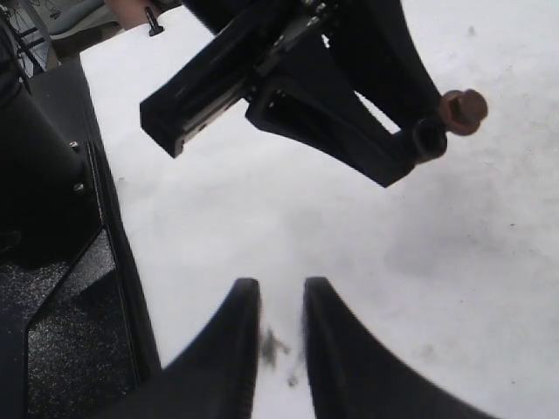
The estimated distance from the sleeve @ (x=428, y=140) to the point at (x=462, y=243) is 93 mm.
The depth of the sleeve @ (x=428, y=140) is 183 mm.
From the point at (x=277, y=296) to the point at (x=149, y=346) it is 81 mm.
The depth at the point at (x=7, y=362) is 265 mm.
